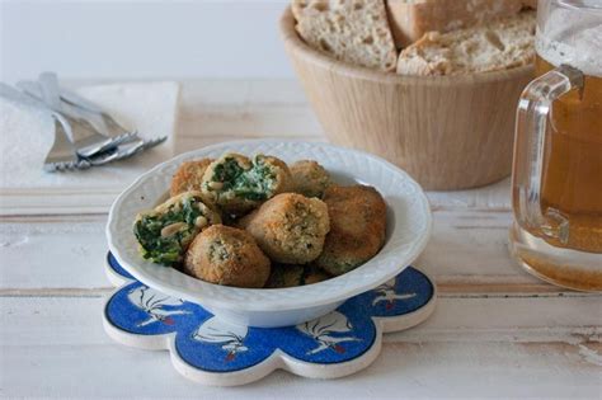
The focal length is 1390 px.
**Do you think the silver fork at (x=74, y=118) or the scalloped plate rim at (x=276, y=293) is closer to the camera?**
Closer: the scalloped plate rim

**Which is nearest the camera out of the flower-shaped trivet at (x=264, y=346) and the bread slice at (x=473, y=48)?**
The flower-shaped trivet is nearer the lens.

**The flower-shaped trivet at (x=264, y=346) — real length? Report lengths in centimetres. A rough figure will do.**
It comes to about 21 cm.

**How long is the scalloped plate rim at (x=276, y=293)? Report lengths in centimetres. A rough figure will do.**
Roughly 20 cm at its longest.

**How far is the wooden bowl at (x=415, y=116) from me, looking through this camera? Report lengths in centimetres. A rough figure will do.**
I'd say 106 cm.

